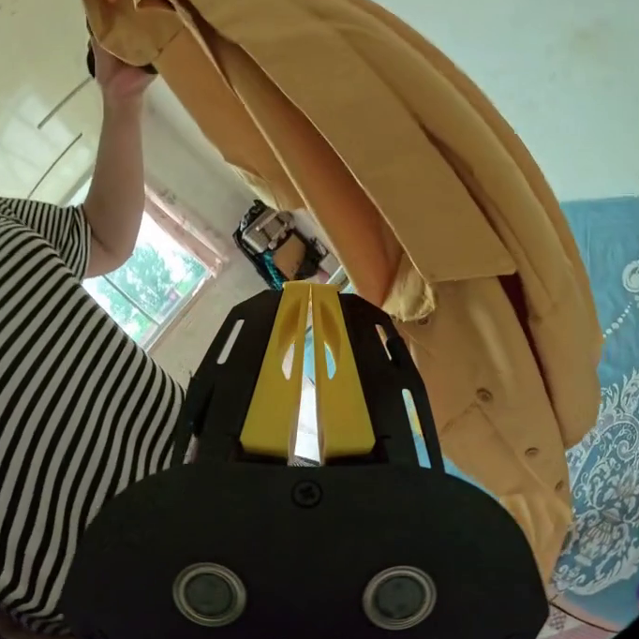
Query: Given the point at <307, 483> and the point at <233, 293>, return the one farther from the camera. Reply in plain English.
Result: Probably the point at <233, 293>.
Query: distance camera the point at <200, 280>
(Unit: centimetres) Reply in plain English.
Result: Close to 399 centimeters.
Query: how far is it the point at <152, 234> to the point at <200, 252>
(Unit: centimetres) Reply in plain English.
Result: About 95 centimeters.
